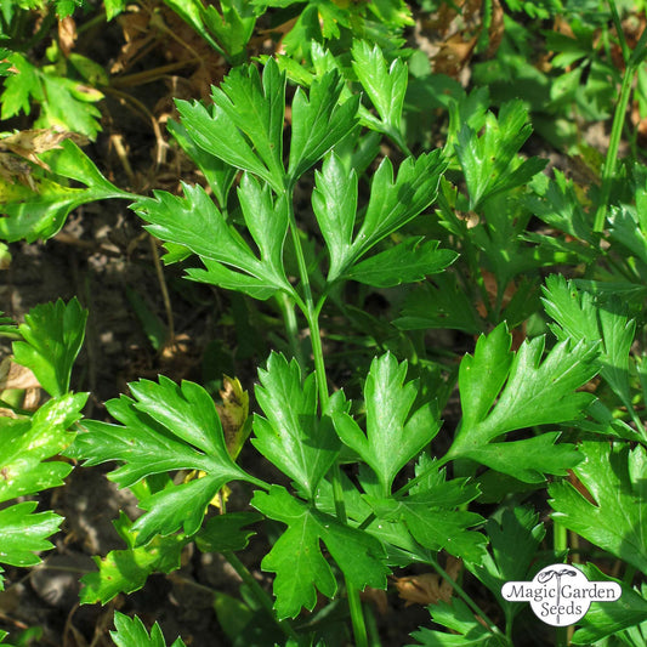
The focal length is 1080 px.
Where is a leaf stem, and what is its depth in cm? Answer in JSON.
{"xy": [613, 148], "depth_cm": 38.8}
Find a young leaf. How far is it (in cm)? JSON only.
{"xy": [163, 449], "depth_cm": 32.1}
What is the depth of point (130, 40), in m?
0.450
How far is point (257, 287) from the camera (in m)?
0.341
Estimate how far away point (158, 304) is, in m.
0.468
